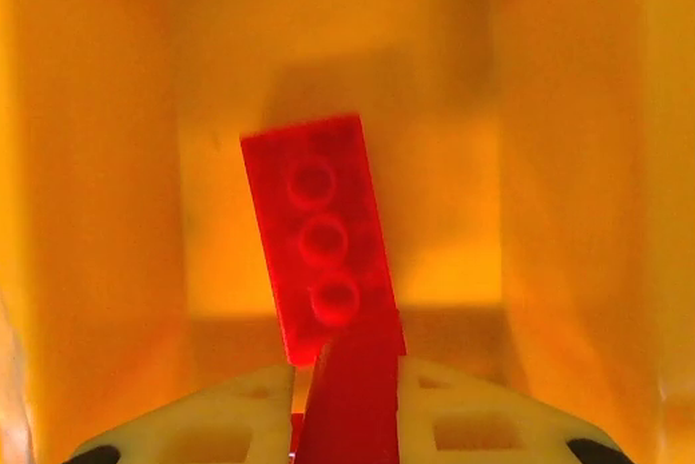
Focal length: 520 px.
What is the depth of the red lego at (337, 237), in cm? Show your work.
Real size ≈ 3.0 cm
Edge pixels: (265, 252), (379, 229)
Size in the image = √((379 − 265)² + (252 − 229)²) = 116 px
Distance from the camera = focal length × real size ÷ size in the image = 520 × 3.0 ÷ 116 = 13.4 cm
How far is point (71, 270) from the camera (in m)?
0.100
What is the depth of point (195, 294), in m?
0.162
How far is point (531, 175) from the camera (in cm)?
13.0
